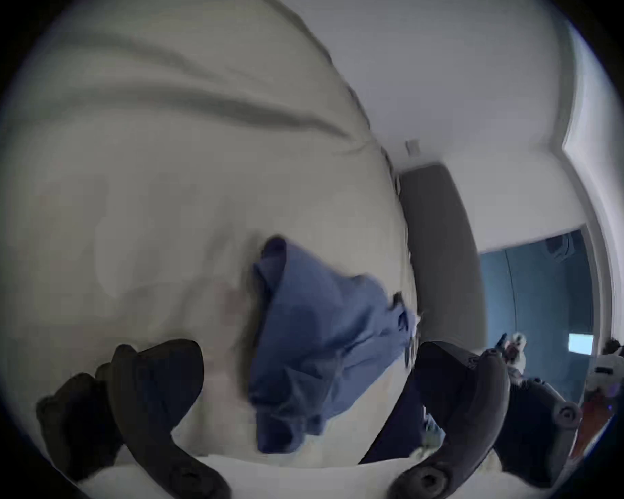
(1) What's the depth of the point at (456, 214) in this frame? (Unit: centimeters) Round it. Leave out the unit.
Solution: 114
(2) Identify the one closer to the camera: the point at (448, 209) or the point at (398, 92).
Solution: point at (398, 92)
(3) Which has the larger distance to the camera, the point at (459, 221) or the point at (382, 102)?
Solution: point at (459, 221)
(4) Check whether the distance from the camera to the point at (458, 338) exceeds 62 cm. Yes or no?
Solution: yes
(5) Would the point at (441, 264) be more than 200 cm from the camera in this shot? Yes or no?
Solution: no
